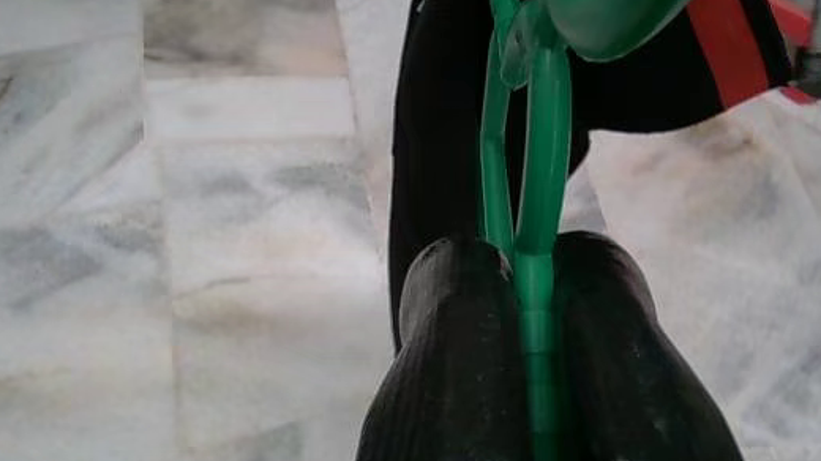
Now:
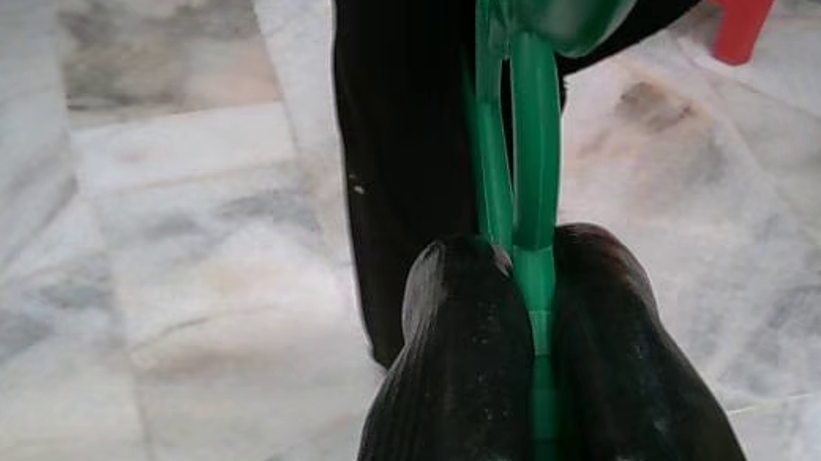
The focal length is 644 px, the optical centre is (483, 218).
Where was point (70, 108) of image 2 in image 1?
[146, 57]
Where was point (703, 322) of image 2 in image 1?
[734, 357]
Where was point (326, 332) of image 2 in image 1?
[359, 308]
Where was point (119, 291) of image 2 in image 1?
[169, 239]
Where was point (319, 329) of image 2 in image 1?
[354, 305]
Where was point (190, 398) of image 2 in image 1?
[222, 353]
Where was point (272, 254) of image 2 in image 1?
[318, 226]
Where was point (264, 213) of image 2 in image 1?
[316, 185]
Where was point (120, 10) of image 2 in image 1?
out of view
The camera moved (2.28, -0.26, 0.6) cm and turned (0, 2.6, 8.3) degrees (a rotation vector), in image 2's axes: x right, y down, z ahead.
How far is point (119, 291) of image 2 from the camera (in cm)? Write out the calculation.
In image 1: (169, 239)
Lens distortion: small
Without the rotation = (169, 239) rotated by (0, -2.6, -8.3) degrees = (139, 288)
Shift in x = 139 − 119 = 20 px
Pixels from centre = 139 − 483 = -344 px
Depth = (focal length × move right − pixels from centre × move ahead) / shift = (644 × 2.28 − (-344) × 0.6) / 20 = (1468.32 − (-206.4)) / 20 = 1674.72 / 20 = 83.7 cm
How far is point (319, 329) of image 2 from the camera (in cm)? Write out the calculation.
In image 1: (354, 305)
Lens distortion: small
Without the rotation = (354, 305) rotated by (0, -2.6, -8.3) degrees = (338, 326)
Shift in x = 338 − 319 = 19 px
Pixels from centre = 338 − 483 = -145 px
Depth = (focal length × move right − pixels from centre × move ahead) / shift = (644 × 2.28 − (-145) × 0.6) / 19 = (1468.32 − (-87)) / 19 = 1555.32 / 19 = 81.9 cm
